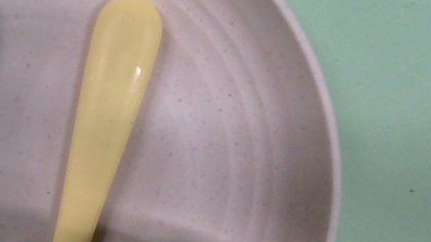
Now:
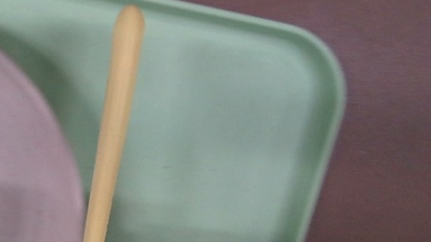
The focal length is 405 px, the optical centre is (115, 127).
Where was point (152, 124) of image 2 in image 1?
[409, 134]
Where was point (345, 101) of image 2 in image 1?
out of view
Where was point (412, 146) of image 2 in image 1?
out of view
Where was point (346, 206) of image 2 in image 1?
out of view
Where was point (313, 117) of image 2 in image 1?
out of view
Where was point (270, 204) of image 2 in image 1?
out of view
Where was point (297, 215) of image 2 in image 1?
out of view
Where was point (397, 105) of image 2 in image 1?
out of view
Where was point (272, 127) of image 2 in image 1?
out of view
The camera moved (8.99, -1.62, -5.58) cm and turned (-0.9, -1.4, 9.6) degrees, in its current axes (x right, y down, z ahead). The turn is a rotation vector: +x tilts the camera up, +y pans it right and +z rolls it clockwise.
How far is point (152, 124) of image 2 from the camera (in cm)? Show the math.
In image 1: (409, 134)
Lens distortion: too large to triangulate
Depth by eye ≈ 19.7 cm
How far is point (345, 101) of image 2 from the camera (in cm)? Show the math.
In image 1: out of view, so can't triangulate
Depth by eye ≈ 19.3 cm
